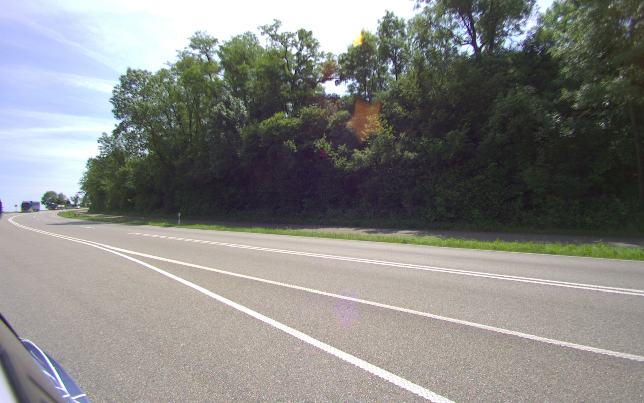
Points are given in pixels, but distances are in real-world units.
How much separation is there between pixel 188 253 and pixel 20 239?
12.2 m

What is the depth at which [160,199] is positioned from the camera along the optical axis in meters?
49.7

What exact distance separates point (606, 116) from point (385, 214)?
1212 centimetres

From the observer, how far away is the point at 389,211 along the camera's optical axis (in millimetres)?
21993

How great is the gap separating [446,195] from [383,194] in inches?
163

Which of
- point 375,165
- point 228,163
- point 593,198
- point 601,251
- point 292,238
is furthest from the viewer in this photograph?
point 228,163

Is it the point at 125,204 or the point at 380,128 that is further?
the point at 125,204

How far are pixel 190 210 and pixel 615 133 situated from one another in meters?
37.6

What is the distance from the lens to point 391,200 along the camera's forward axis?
2219cm

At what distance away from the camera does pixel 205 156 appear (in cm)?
3599

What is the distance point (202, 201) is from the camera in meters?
38.0

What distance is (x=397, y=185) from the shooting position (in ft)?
69.6

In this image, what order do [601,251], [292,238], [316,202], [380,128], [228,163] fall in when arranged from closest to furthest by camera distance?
[601,251]
[292,238]
[380,128]
[316,202]
[228,163]

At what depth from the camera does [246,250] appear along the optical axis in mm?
10887

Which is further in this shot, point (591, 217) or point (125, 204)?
point (125, 204)

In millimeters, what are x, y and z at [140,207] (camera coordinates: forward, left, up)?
(52284, 27601, -1128)

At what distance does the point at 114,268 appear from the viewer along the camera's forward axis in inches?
318

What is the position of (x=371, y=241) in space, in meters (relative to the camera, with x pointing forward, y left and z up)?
(12.91, -2.09, -1.54)

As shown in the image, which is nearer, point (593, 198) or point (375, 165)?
point (593, 198)

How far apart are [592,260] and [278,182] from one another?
892 inches

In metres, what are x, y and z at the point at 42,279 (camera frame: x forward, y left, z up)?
(6.90, 5.67, -1.58)

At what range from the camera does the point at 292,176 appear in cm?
2725

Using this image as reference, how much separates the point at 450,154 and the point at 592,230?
23.5ft
